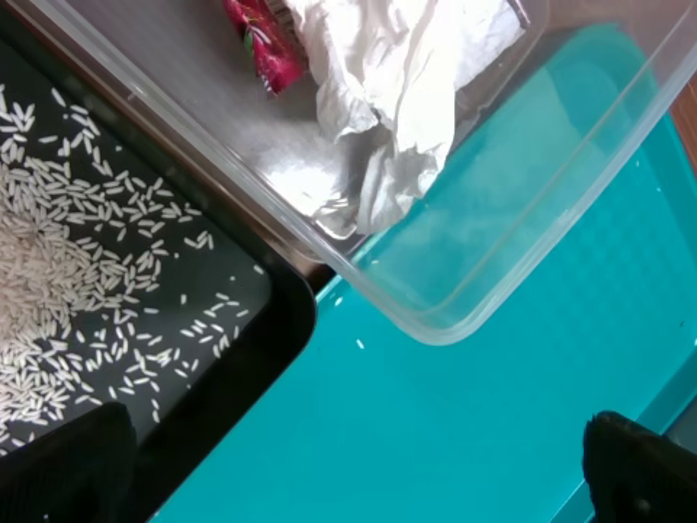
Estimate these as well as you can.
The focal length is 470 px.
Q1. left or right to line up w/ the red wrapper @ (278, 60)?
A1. left

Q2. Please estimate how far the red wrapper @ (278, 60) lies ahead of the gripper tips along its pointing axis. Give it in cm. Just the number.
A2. 10.3

